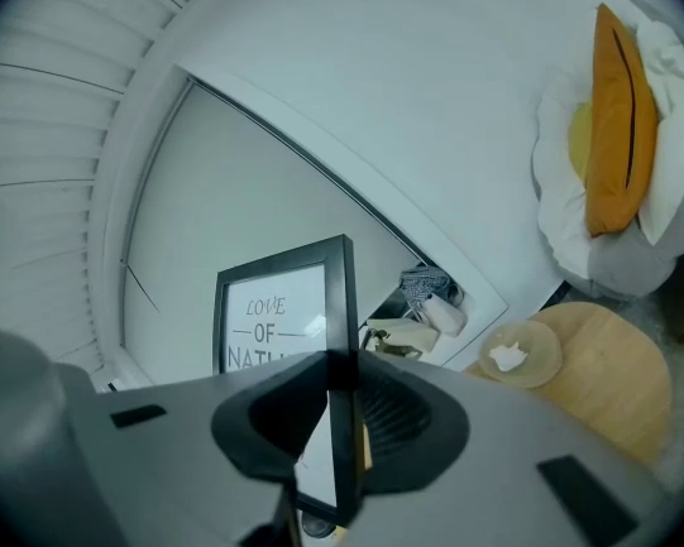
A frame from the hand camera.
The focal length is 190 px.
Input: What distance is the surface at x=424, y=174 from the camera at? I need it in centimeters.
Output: 59.4 cm
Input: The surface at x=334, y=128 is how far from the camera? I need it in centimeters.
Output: 58.6 cm
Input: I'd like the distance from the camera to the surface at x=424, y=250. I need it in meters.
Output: 0.724 m
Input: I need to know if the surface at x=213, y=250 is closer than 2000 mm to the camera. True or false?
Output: true
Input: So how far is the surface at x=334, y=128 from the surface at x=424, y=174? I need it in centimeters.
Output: 37.0 cm
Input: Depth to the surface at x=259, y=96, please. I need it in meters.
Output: 0.571 m
